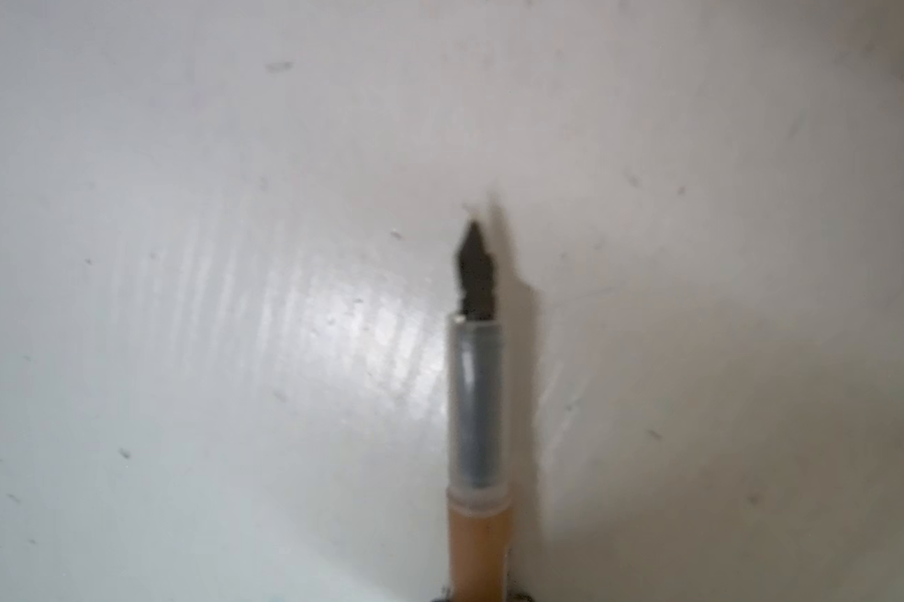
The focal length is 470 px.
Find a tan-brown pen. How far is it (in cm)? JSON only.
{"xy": [479, 490], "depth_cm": 8.3}
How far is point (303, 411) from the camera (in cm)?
9.5
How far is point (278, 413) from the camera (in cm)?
9.6
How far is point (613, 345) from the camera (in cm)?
7.6
